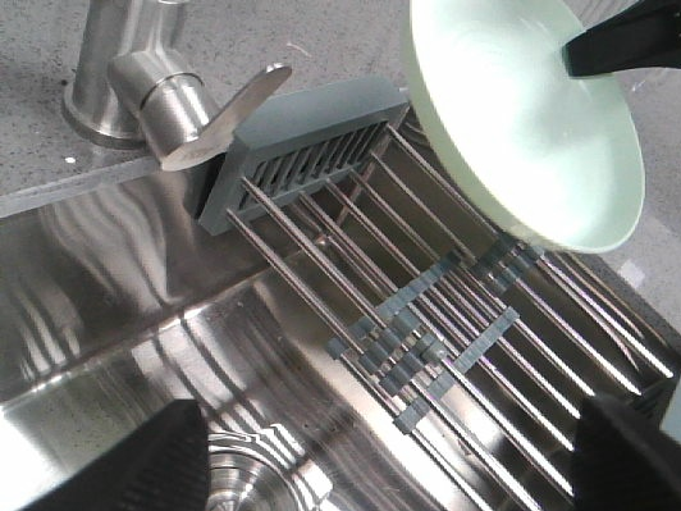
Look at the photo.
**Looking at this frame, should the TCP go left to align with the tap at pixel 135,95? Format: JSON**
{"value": true}

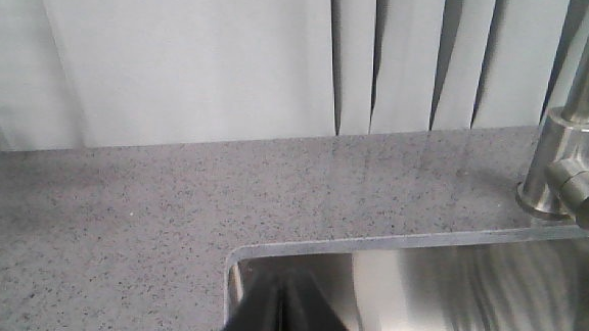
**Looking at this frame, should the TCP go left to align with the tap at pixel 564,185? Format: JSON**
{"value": false}

